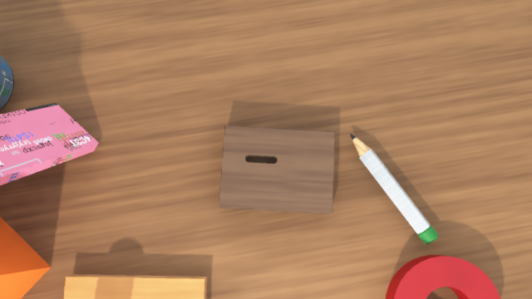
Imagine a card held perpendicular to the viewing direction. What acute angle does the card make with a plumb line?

80 deg

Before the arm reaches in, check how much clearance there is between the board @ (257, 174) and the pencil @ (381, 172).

1.2 centimetres

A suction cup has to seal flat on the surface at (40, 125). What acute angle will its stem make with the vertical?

57 deg

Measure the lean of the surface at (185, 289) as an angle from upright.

90 deg

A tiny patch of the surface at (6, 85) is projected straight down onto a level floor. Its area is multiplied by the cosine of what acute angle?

90 deg

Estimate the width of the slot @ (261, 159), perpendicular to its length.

0.5 centimetres

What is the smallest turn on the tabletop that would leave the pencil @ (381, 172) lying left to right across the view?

54 deg

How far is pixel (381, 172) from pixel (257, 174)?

8.4 centimetres

